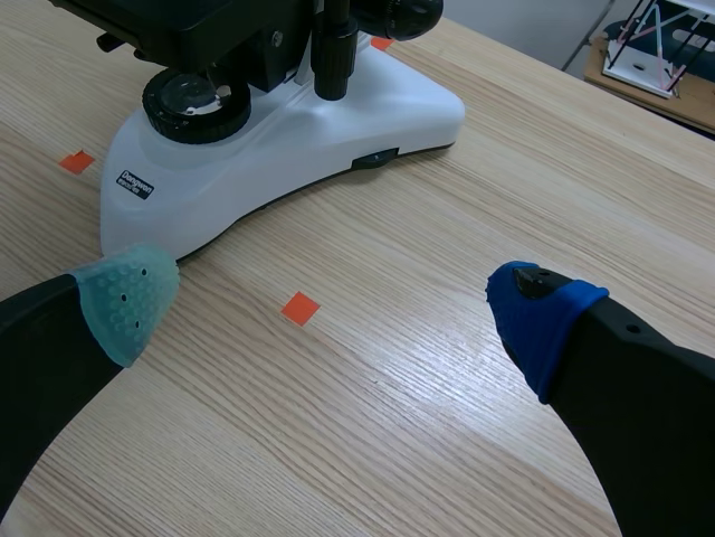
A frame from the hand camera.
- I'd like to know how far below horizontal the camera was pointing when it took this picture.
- 61 degrees
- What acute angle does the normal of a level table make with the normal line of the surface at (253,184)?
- 87 degrees
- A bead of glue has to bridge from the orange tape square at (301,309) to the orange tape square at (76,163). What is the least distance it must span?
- 19.6 cm
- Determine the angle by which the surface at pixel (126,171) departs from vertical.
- 72 degrees
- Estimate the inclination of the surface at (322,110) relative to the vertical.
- 65 degrees
